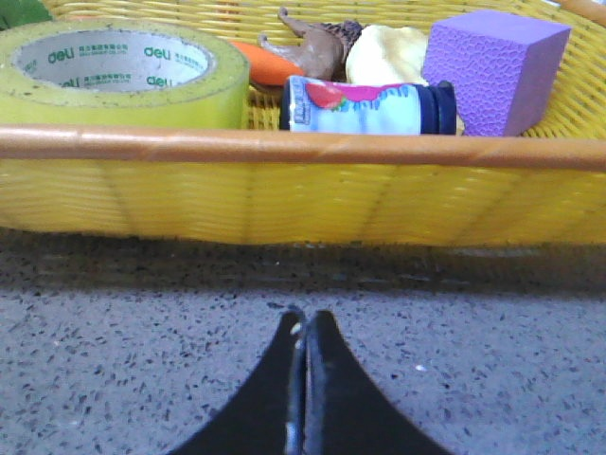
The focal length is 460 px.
Approaching the tape to sweep it over to the purple block seen at (499,57): come at it from the left or right, in camera terms?
Answer: left
In the camera image, which one lacks the other on its left side: the purple block seen at (499,57) or the tape?
Answer: the tape
